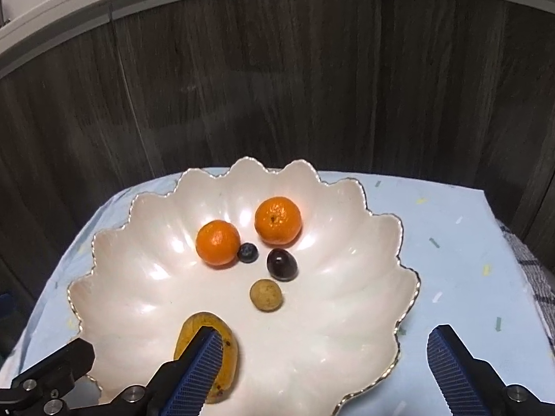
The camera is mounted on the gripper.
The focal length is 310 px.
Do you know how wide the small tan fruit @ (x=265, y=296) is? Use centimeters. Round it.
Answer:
Close to 3 centimeters.
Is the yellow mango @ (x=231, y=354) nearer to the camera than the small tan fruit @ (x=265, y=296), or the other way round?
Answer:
Pretty sure it's the yellow mango.
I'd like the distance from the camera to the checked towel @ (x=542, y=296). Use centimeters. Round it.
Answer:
The checked towel @ (x=542, y=296) sits about 27 centimeters away.
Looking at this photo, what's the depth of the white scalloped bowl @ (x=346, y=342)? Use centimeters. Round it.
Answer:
The camera is 23 centimeters from the white scalloped bowl @ (x=346, y=342).
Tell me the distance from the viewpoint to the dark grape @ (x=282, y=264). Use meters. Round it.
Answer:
Roughly 0.27 meters from the viewpoint.
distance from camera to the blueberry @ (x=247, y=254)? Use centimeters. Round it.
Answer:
Roughly 30 centimeters from the viewpoint.
